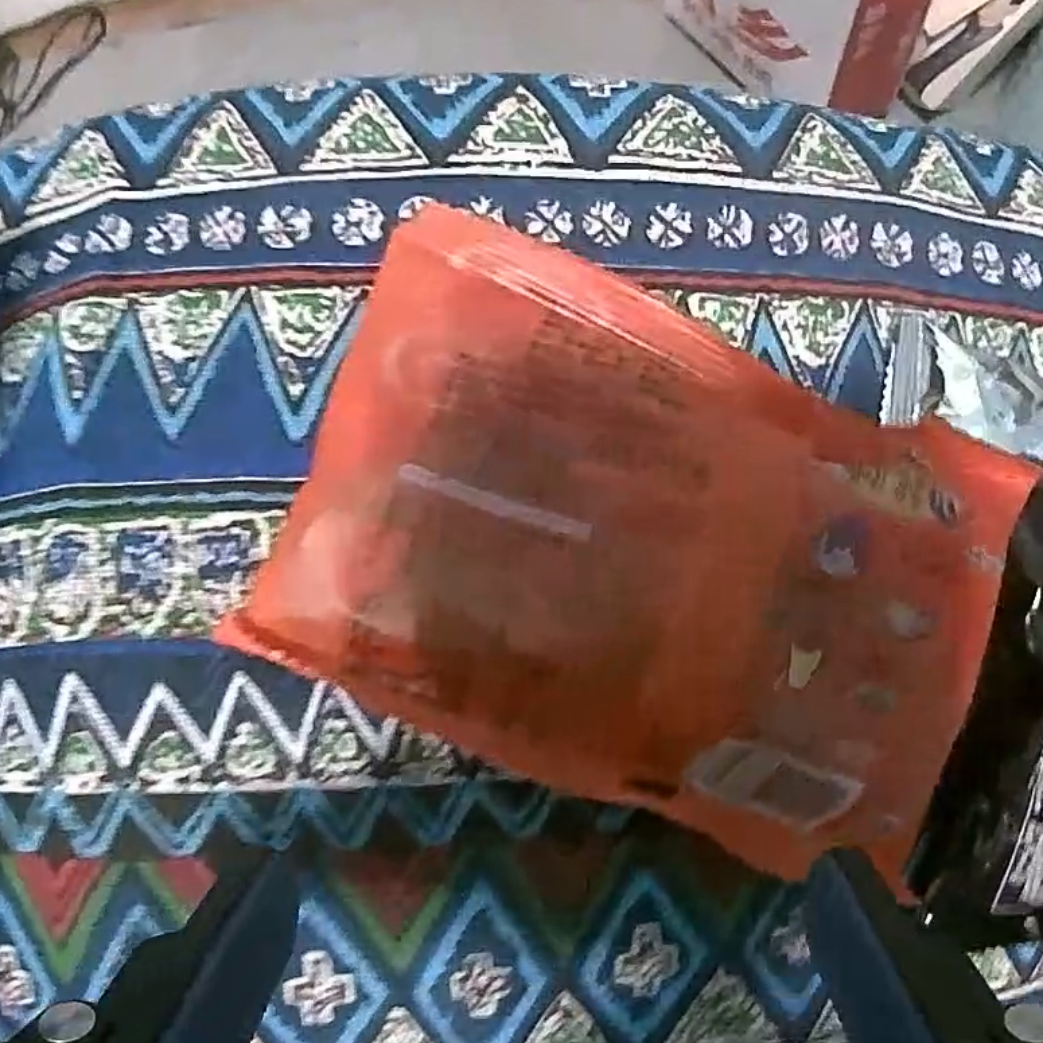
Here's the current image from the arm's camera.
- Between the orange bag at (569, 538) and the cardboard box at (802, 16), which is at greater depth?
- The cardboard box, it's more distant.
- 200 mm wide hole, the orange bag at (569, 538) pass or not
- Yes
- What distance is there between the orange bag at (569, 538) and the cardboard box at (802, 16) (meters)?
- About 0.536 m.
